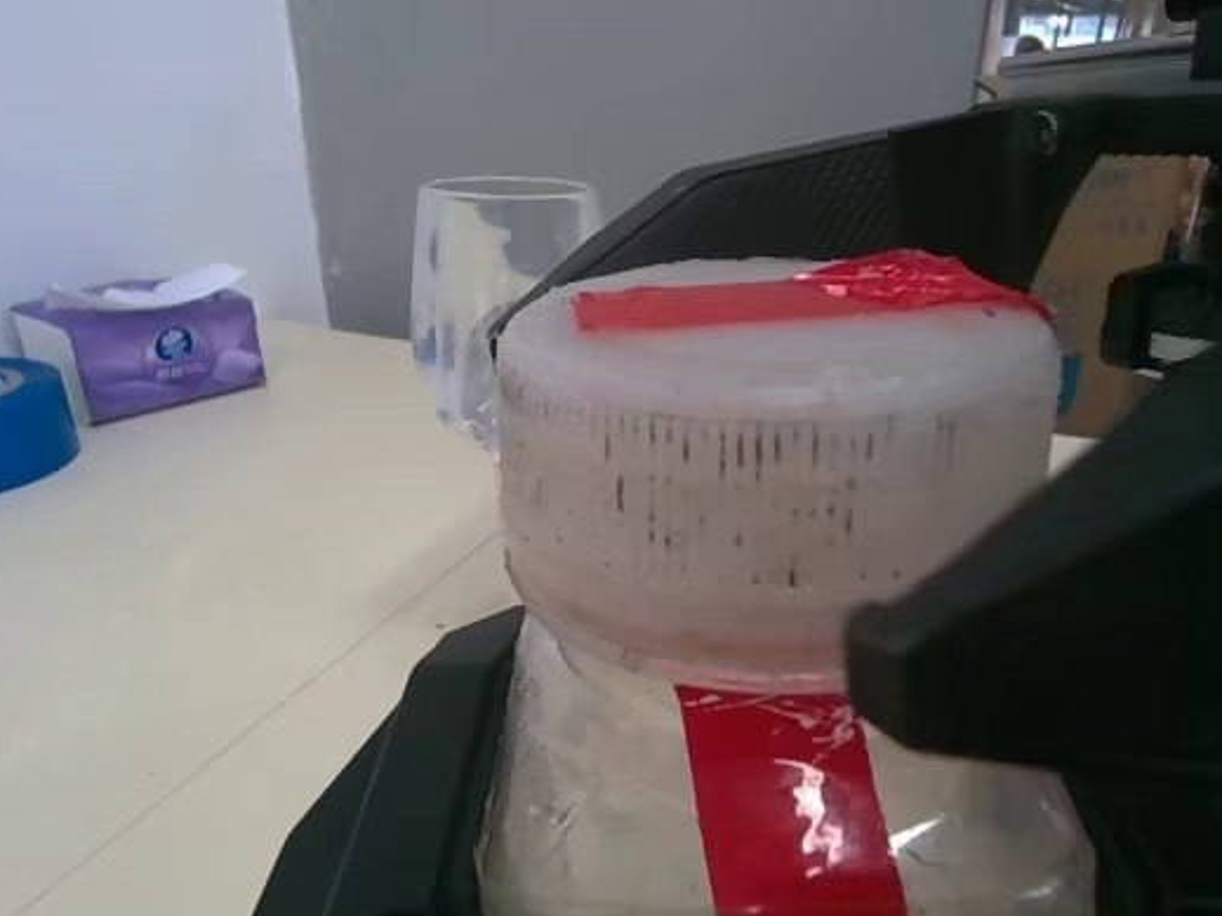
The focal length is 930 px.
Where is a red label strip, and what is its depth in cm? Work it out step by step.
Position in the image: (799, 888)
Endpoints: (716, 910), (900, 882)
Span in the image = sqrt((900 - 716)^2 + (910 - 882)^2) = 186 px
Actual span: about 1.2 cm
Distance from the camera = focal length * actual span / span in the image = 930 * 1.2 / 186 = 6.0 cm
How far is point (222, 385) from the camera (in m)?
0.619
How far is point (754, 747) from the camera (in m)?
0.062
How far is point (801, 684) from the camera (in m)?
0.063
